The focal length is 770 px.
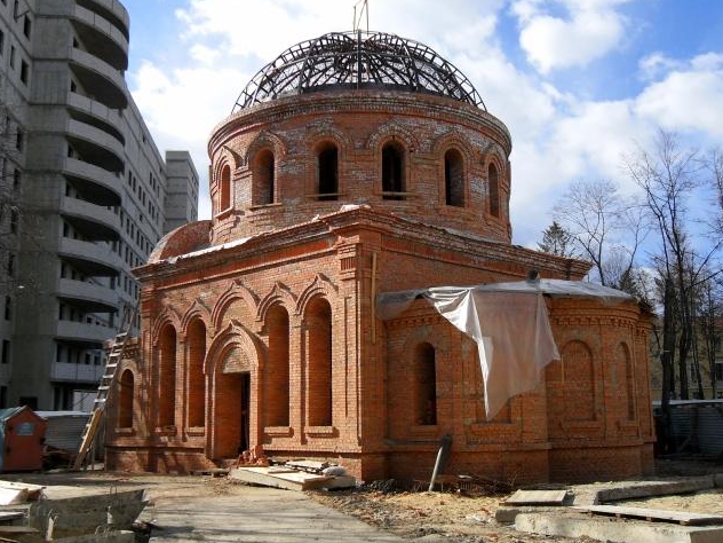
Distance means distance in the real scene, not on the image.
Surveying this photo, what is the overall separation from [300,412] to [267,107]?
810 cm

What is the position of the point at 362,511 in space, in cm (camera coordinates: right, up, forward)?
(1, -380, 1211)

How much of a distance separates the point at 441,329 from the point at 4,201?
17.3 meters

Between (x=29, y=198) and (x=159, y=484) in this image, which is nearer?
(x=159, y=484)

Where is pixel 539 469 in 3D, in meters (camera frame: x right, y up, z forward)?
(3.53, -3.91, 15.04)

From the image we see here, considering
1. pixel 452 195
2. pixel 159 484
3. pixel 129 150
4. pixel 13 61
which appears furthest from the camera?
pixel 129 150

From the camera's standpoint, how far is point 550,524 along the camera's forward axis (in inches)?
389

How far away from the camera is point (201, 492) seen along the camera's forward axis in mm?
15040

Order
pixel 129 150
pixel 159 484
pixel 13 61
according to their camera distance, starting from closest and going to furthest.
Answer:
pixel 159 484
pixel 13 61
pixel 129 150

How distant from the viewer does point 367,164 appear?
62.8 ft

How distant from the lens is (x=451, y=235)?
17720 millimetres

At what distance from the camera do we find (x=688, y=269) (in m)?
29.7

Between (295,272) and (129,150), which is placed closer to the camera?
(295,272)

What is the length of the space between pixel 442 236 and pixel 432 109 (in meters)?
3.91

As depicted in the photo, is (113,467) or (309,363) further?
(113,467)

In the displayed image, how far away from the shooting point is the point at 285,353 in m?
18.3

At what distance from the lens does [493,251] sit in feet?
62.2

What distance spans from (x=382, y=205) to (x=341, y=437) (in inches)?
238

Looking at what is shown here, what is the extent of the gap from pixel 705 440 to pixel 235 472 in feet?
49.4

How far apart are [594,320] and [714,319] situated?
2221 centimetres

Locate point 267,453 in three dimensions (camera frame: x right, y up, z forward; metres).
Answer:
(-2.15, -4.14, 17.50)

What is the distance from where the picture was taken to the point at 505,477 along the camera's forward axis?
1466 cm

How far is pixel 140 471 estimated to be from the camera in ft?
69.3
